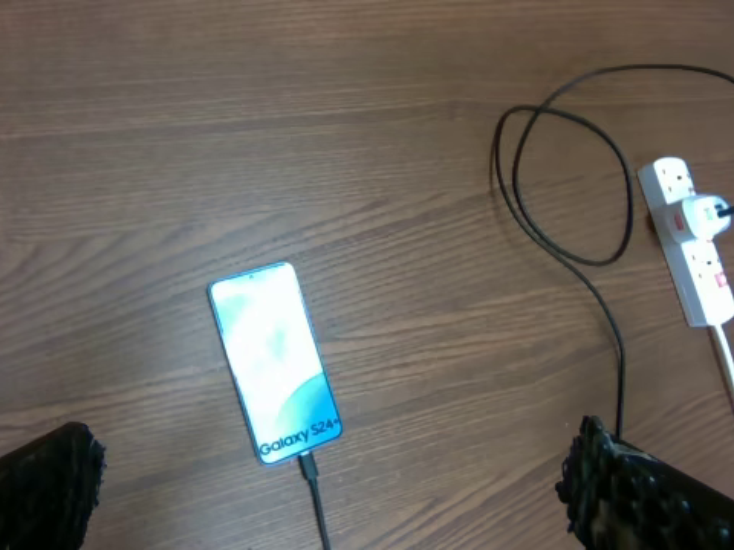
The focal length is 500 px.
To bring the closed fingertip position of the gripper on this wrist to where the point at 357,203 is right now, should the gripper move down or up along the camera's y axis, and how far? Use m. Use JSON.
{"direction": "up", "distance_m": 0.103}

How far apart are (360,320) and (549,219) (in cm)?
25.9

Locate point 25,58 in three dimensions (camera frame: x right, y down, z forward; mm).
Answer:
(-285, -180, 396)

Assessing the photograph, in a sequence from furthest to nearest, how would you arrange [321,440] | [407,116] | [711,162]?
[711,162] → [407,116] → [321,440]

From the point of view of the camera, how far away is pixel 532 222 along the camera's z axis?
0.557 m

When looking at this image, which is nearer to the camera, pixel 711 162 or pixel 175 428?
pixel 175 428

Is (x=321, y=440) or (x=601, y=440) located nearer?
(x=601, y=440)

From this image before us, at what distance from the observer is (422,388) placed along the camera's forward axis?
471 mm

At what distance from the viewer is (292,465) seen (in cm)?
41.3

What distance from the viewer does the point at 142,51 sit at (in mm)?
434

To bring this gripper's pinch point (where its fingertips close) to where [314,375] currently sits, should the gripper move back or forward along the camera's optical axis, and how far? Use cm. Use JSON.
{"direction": "forward", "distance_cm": 33.0}

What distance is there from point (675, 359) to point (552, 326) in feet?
0.587

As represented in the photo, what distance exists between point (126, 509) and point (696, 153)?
0.781 m

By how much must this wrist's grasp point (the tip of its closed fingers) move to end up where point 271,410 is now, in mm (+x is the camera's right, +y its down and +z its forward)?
(-73, 78, 312)

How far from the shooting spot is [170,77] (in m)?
0.439

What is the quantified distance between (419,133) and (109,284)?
33.5cm

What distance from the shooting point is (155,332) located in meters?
0.393

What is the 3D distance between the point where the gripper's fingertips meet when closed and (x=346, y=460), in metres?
0.358

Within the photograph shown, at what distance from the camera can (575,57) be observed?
638mm

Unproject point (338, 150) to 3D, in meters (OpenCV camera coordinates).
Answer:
(-0.028, -0.122, 0.487)

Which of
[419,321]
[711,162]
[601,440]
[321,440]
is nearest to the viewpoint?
[601,440]

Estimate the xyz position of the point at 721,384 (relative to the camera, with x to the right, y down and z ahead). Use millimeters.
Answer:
(427, 132, 618)

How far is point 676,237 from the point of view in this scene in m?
0.595

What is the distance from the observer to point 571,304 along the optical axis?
1.824 feet

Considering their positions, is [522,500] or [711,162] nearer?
[522,500]

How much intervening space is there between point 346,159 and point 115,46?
9.02 inches

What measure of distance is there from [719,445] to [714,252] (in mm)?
227
